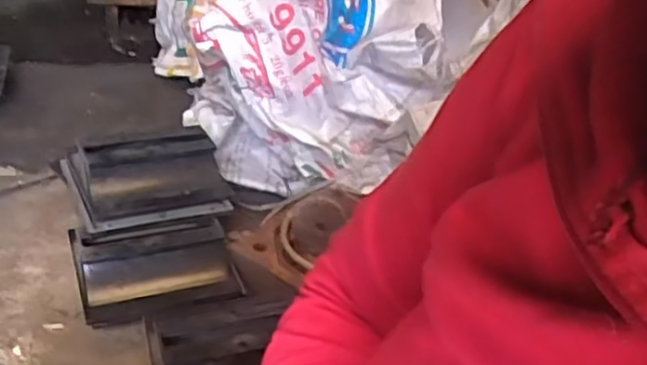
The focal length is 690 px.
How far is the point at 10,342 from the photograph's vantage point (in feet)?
3.426

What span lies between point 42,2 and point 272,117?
1338 mm

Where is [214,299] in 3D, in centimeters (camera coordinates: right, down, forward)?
(-16.7, 17.8, 105.1)

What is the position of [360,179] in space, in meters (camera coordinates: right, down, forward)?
(0.064, -0.006, 1.201)

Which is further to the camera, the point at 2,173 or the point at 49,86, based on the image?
the point at 49,86

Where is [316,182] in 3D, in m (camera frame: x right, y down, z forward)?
(-0.013, -0.001, 1.235)

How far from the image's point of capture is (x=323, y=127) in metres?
1.242

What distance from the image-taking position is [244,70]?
1.151m

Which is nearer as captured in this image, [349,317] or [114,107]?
[349,317]

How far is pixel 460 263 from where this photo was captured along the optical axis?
9.52 inches

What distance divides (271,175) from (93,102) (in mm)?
525

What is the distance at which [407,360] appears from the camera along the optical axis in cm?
27.0

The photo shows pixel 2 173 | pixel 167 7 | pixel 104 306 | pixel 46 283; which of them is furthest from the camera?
pixel 167 7

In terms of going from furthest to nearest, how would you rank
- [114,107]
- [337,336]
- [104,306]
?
[114,107] → [104,306] → [337,336]

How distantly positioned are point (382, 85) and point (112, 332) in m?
0.603

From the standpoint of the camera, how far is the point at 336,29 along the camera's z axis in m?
1.172

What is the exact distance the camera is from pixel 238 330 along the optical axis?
940mm

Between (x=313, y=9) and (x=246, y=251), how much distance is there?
414mm

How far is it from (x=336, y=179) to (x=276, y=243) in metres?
0.153

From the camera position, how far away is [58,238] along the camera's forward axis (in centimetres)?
125.1

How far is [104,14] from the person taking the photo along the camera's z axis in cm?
209.6

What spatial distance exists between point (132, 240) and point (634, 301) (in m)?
0.980

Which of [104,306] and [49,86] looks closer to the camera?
[104,306]
